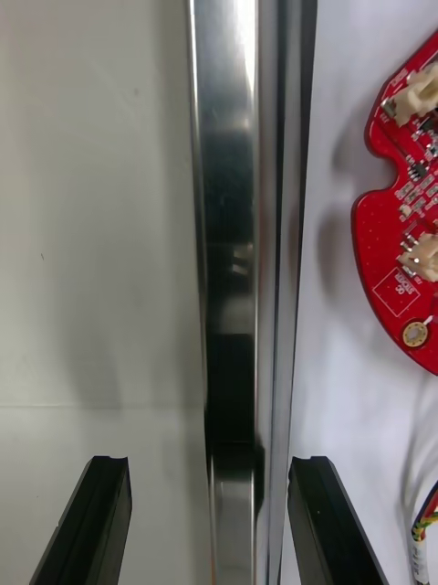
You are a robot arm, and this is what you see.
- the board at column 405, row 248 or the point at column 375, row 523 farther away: The point at column 375, row 523
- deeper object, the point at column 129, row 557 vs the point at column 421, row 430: The point at column 129, row 557
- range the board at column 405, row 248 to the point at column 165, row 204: 56 millimetres
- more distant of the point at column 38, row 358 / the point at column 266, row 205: The point at column 38, row 358
